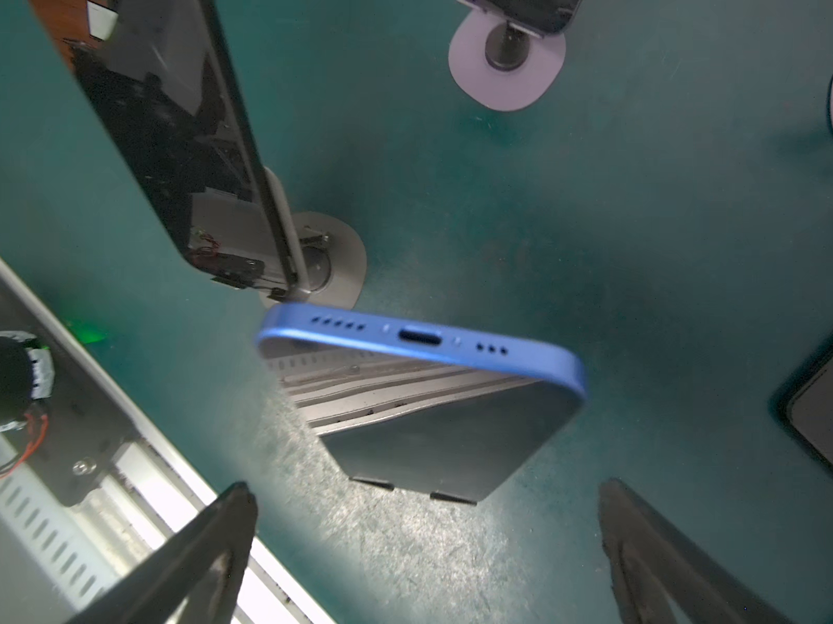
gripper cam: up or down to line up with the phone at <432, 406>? up
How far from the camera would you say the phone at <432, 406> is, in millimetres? 83 mm
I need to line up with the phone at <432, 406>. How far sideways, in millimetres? right 4 mm
